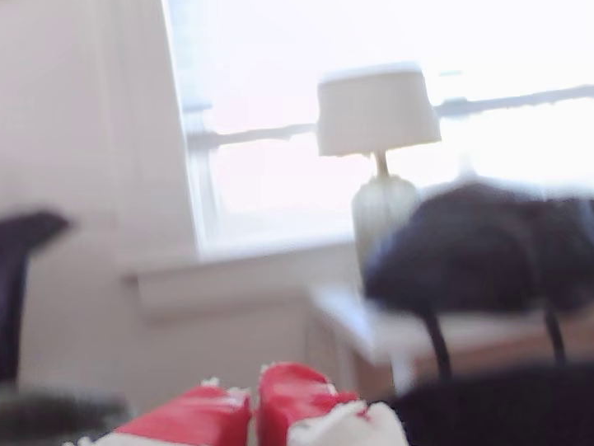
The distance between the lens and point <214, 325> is two hundred one centimetres.
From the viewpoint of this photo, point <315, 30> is two hundred three centimetres away.
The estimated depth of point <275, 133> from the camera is two hundred three centimetres.
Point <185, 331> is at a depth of two hundred one centimetres.
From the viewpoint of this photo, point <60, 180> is one hundred ninety-six centimetres away.
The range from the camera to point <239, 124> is two hundred two centimetres.
